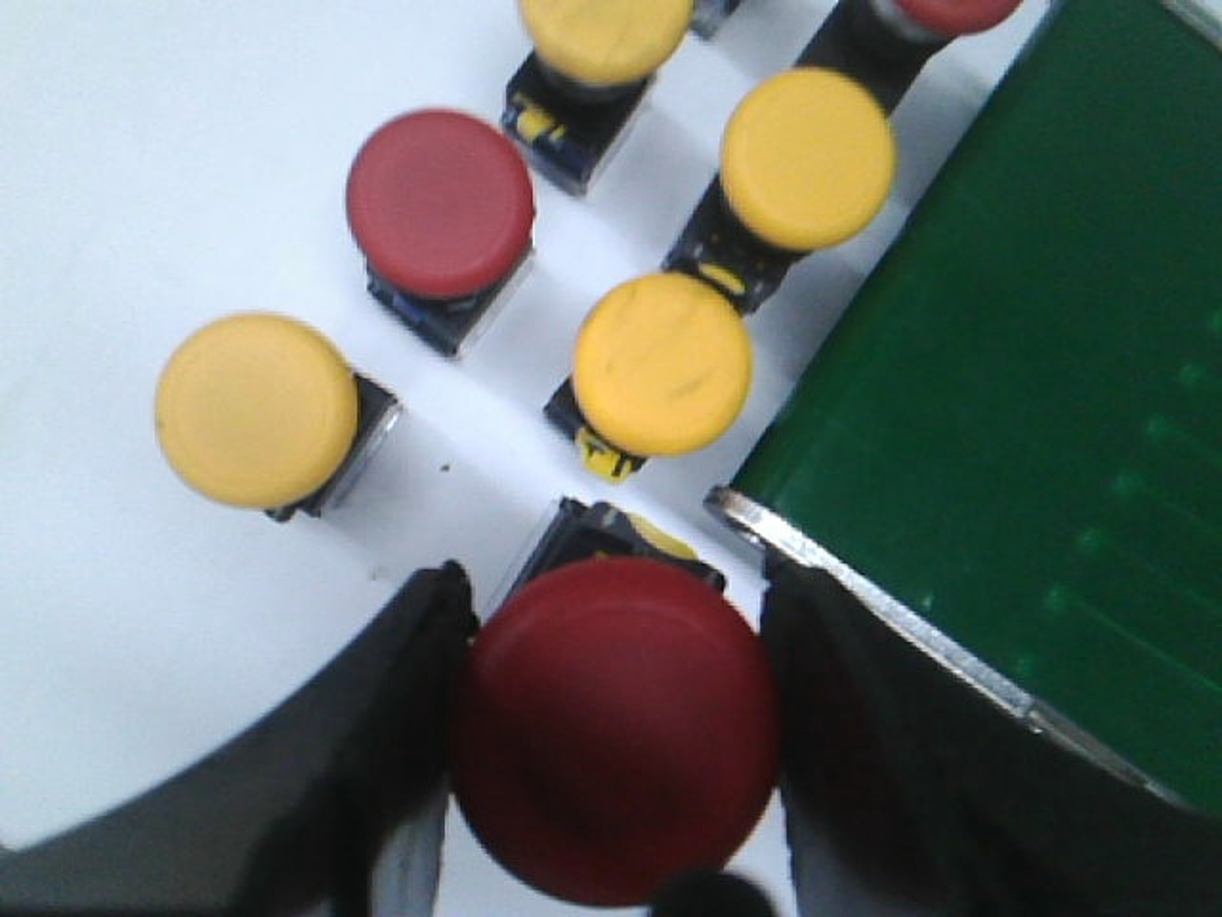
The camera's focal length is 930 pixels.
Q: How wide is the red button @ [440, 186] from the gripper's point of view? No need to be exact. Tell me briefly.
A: The real width of the red button @ [440, 186] is roughly 4 centimetres.
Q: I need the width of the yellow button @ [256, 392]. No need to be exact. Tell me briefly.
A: The estimated width of the yellow button @ [256, 392] is 4 centimetres.
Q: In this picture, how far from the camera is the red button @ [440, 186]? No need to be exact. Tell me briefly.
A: The distance from the camera to the red button @ [440, 186] is 19 centimetres.
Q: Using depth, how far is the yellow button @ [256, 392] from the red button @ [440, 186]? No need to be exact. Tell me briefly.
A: The distance separating the yellow button @ [256, 392] and the red button @ [440, 186] is roughly 6 centimetres.
